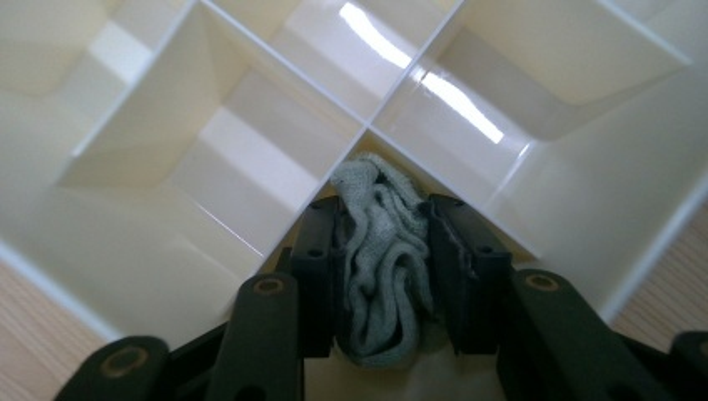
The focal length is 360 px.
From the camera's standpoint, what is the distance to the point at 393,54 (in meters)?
0.143

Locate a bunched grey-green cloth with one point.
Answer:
[379,276]

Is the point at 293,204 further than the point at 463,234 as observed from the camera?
Yes

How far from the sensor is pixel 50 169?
10.8 centimetres

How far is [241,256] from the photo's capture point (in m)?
0.147

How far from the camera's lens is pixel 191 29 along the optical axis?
10.2cm

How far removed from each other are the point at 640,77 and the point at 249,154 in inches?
5.28

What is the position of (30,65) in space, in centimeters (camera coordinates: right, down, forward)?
(-11.9, -4.9, 13.3)

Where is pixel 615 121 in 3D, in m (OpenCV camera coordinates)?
(0.082, -0.025, 0.113)

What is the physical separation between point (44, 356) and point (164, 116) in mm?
118

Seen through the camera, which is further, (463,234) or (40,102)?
(40,102)

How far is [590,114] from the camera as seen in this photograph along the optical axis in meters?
0.128

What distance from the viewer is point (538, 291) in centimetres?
6.5

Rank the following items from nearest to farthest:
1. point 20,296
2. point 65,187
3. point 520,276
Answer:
point 520,276 < point 65,187 < point 20,296

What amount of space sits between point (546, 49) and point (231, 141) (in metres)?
0.121

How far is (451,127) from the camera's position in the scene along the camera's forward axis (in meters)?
0.142

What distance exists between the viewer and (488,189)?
14.2 cm

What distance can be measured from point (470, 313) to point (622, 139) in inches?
3.02
